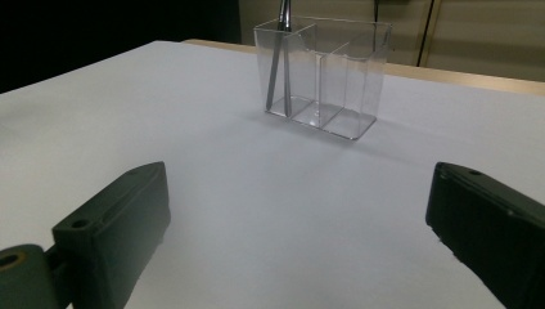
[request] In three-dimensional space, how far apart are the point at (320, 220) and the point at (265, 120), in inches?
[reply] 6.3 inches
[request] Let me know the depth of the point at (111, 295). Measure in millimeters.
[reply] 61 millimeters
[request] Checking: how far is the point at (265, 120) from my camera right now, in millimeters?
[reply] 335 millimeters
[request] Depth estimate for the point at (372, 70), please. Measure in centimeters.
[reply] 25.1 centimeters
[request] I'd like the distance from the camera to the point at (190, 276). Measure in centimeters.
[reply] 18.3 centimeters
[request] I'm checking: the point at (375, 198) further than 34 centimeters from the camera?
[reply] No
